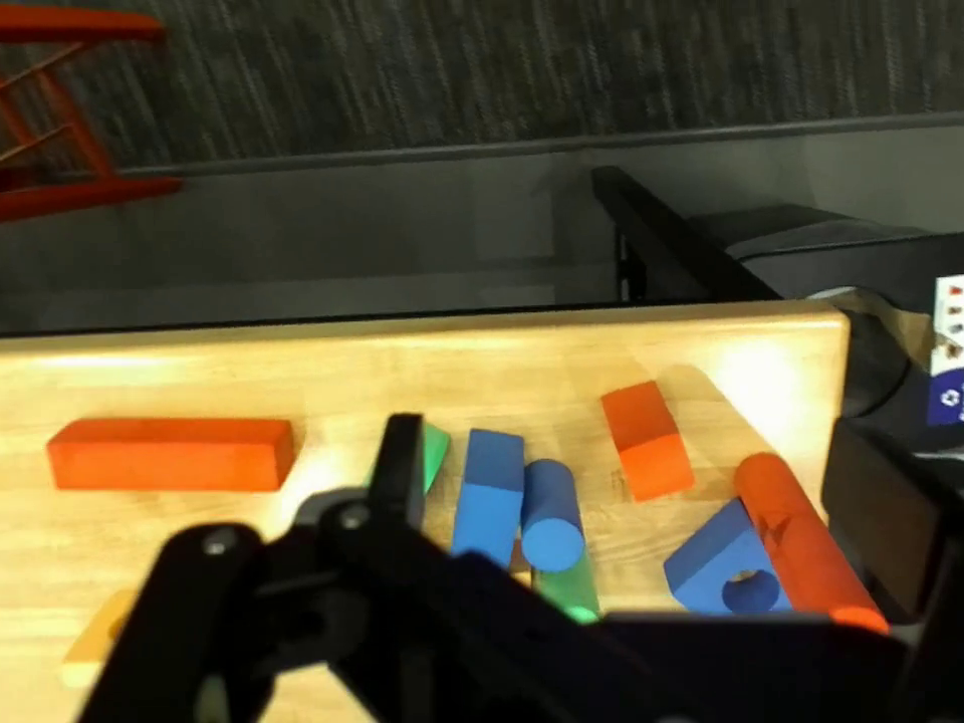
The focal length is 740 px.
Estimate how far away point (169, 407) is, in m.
0.502
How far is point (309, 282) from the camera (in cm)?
146.6
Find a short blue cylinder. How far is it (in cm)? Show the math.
Location: (549, 512)
Edge pixels: (521, 517), (579, 517)
Size in pixels = 579 - 521 = 58 px
Physical size: about 3.5 cm
Distance from the camera = focal length * physical size / size in pixels = 740 * 3.5 / 58 = 44.7 cm
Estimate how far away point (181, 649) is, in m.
0.085
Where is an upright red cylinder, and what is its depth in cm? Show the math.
Location: (808, 548)
Edge pixels: (775, 570), (830, 535)
Size in pixels = sqrt((830 - 775)^2 + (570 - 535)^2) = 65 px
Physical size: about 3.6 cm
Distance from the camera = focal length * physical size / size in pixels = 740 * 3.6 / 65 = 41.0 cm
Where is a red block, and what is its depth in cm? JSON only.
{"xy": [650, 442], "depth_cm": 41.5}
